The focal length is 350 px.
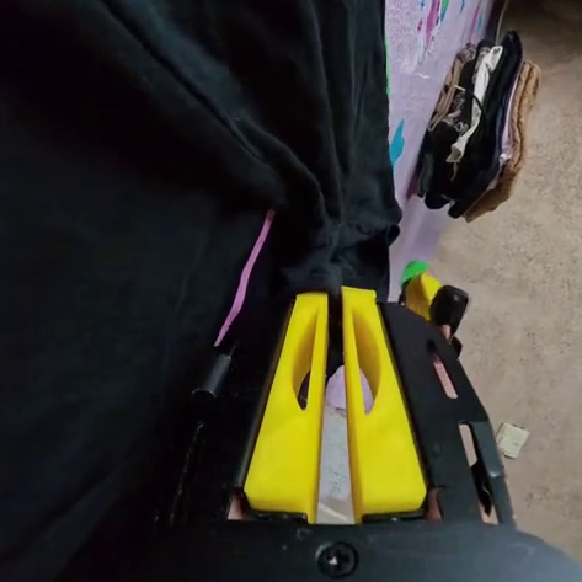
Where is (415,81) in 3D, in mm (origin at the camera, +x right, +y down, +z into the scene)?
(161, -290, 403)

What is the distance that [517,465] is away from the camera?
910mm

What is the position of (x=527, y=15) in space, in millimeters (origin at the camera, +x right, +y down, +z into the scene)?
(959, -1221, 971)

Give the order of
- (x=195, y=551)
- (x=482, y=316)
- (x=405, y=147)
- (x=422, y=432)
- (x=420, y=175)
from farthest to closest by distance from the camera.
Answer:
(x=482, y=316), (x=420, y=175), (x=405, y=147), (x=422, y=432), (x=195, y=551)

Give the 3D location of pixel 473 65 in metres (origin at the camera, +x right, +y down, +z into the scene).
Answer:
(0.379, -0.502, 0.593)

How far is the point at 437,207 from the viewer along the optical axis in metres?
0.91

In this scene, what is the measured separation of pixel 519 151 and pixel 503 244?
501 millimetres

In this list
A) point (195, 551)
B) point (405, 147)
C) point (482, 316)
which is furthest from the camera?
point (482, 316)

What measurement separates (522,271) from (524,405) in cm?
44.9

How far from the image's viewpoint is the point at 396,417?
0.07 meters

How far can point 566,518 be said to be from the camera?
0.82m

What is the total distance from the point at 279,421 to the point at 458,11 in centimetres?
73.1

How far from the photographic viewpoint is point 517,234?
3.168 ft

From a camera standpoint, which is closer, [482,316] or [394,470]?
[394,470]

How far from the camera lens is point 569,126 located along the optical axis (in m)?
0.91

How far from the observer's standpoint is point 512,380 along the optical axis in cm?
94.2

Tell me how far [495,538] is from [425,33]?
499mm

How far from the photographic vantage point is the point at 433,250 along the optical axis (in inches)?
41.50

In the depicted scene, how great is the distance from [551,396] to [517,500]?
1.295 feet

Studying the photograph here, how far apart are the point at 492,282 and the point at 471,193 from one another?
0.43 meters

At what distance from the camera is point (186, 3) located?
7.6cm

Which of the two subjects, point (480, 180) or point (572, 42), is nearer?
point (480, 180)

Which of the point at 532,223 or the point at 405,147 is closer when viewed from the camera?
the point at 405,147
